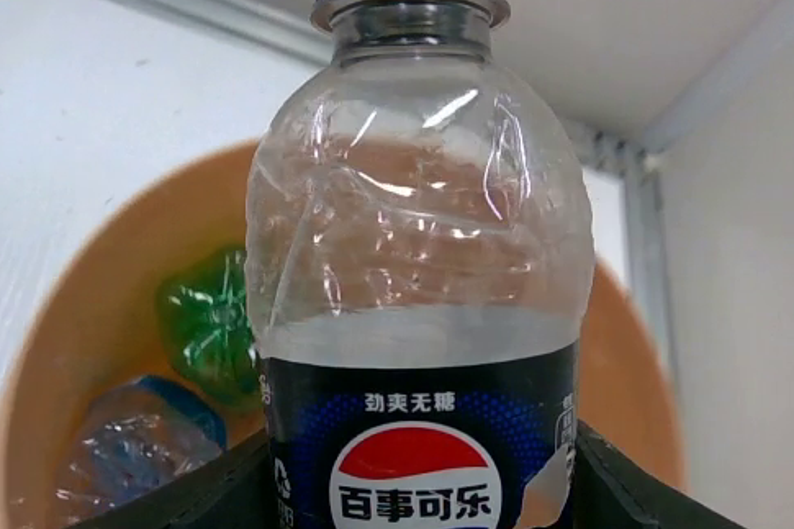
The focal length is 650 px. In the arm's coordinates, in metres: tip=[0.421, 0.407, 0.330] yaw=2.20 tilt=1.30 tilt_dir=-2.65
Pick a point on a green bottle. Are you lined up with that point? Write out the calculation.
Green bottle: pixel (213, 323)
Where the gripper would land if it went straight down: (431, 433)
Error right in the picture ~ -0.043 m
Error up in the picture ~ 0.065 m
Picture right, in the arm's axes = (cos(yaw), sin(yaw)) = (cos(2.20), sin(2.20)) = (-0.589, 0.808)
Picture up, in the arm's axes = (-sin(yaw), cos(yaw)) = (-0.808, -0.589)
Move = error right * picture right + error up * picture up = -0.043 * (-0.589, 0.808) + 0.065 * (-0.808, -0.589) = (-0.027, -0.073) m
Target = tip + move = (0.421, 0.407) + (-0.027, -0.073) = (0.394, 0.334) m
Length of the move = sqrt((-0.027)**2 + (-0.073)**2) = 0.078 m
Lined up (within 0.02 m)? 0.078 >= 0.02, so no
